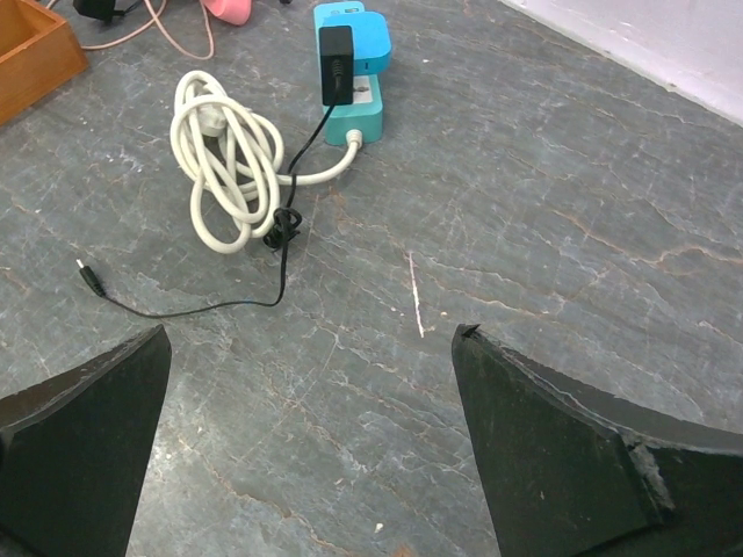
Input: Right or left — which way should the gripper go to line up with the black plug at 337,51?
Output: right
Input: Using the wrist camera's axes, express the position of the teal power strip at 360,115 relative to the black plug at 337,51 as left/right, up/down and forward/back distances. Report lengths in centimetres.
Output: right by 2.0, down by 3.6, forward by 3.4
